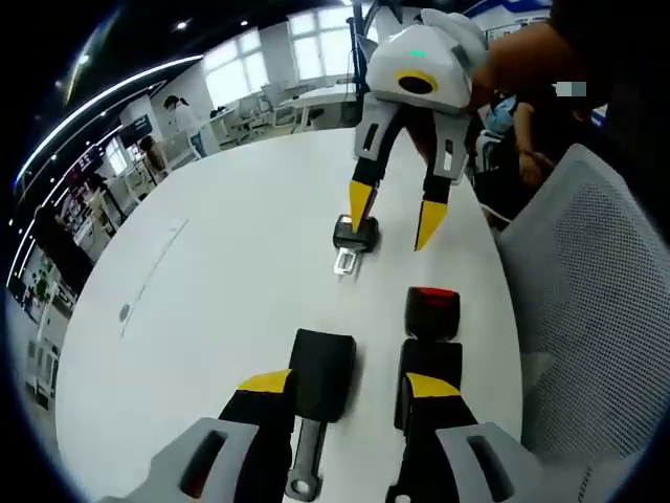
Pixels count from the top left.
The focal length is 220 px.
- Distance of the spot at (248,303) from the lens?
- That's 24.1cm.
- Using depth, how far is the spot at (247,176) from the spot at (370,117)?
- It comes to 37.6cm.
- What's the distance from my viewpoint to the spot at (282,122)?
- Estimated at 176.8cm.
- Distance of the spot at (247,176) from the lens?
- Roughly 44.7cm from the viewpoint.
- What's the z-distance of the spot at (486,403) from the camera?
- 14.5cm, roughly.
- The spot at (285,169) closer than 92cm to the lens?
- Yes
